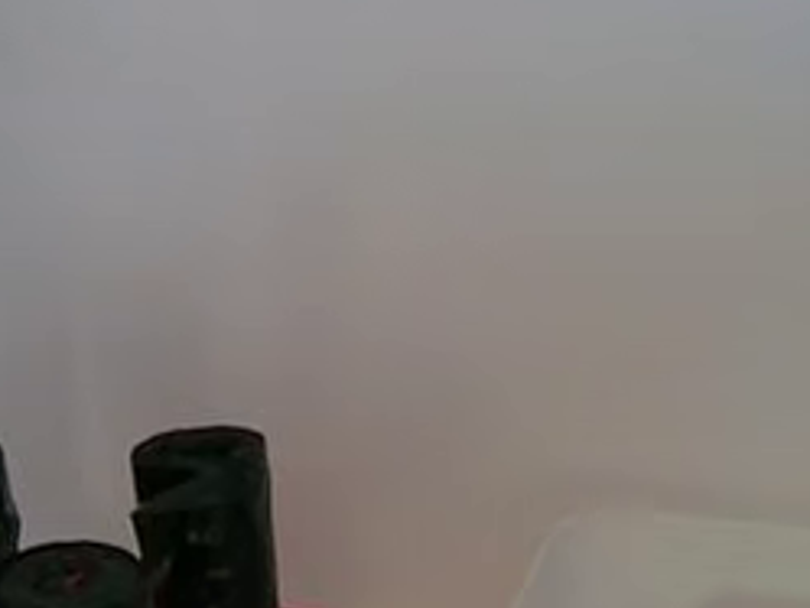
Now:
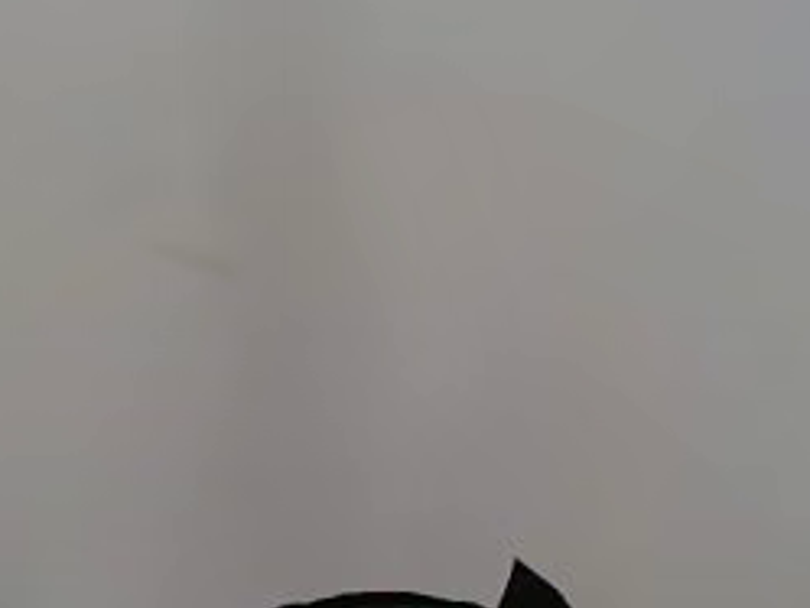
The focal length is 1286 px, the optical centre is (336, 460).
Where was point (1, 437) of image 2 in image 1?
out of view
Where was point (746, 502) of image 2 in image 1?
[441, 29]
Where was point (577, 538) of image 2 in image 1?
[315, 83]
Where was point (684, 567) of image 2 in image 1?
[400, 92]
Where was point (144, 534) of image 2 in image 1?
out of view
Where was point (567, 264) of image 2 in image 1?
out of view
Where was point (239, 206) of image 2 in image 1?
out of view
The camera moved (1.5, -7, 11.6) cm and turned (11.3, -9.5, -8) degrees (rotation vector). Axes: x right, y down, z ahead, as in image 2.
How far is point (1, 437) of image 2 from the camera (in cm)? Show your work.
Same point in image 1: out of view, so can't triangulate
Depth by eye ~ 54.0 cm
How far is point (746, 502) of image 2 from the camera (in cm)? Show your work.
Same point in image 1: (441, 29)
Lens distortion: small
Corrected for the turn = (441, 29) rotated by (-11.3, 9.5, 8) degrees = (693, 321)
Shift in y = 321 - 502 = -181 px
Pixels from centre = 321 - 460 = -139 px
Depth = (focal length * move down - pixels from centre * move ahead) / shift = (1286 * (-7) - (-139) * 11.6) / (-181) = (-9002 - (-1612.4)) / (-181) = -7389.6 / (-181) = 40.8 cm
